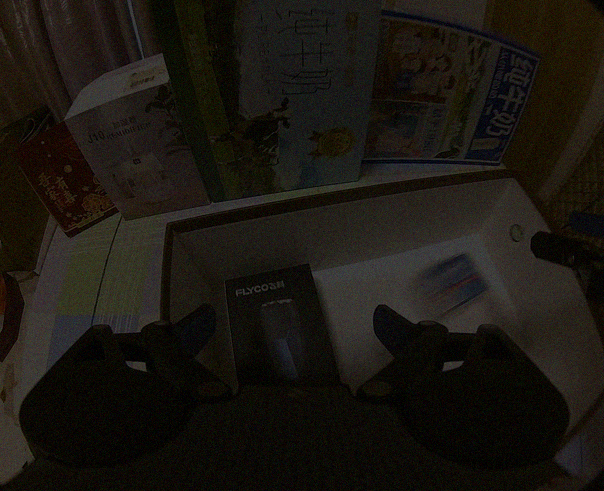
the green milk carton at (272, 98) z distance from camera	23.4 cm
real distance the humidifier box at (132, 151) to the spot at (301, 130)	18.3 cm
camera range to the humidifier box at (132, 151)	25.8 cm
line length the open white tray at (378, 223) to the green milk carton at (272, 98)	14.8 cm
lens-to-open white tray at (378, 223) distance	23.7 cm
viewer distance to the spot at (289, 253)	24.8 cm
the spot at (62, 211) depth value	29.2 cm
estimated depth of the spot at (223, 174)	30.4 cm
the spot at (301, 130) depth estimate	26.7 cm
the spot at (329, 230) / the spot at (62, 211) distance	35.9 cm
